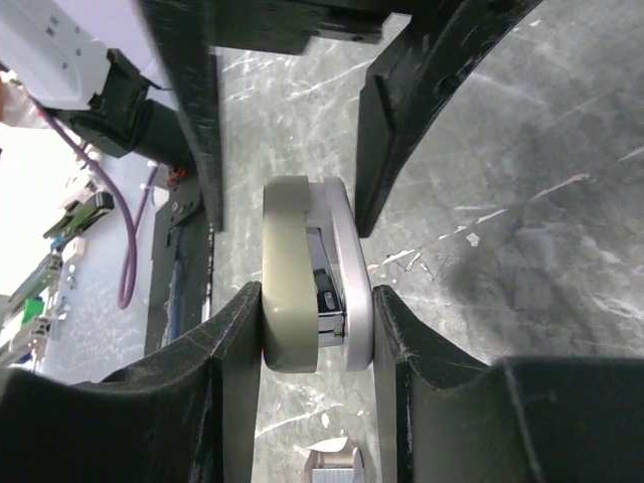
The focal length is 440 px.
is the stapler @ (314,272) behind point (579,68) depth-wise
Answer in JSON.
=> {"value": false}
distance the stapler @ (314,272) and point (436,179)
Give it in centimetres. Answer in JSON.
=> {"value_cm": 14.0}
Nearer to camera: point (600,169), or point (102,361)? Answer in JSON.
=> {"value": "point (600,169)"}
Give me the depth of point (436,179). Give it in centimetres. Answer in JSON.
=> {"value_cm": 26.0}
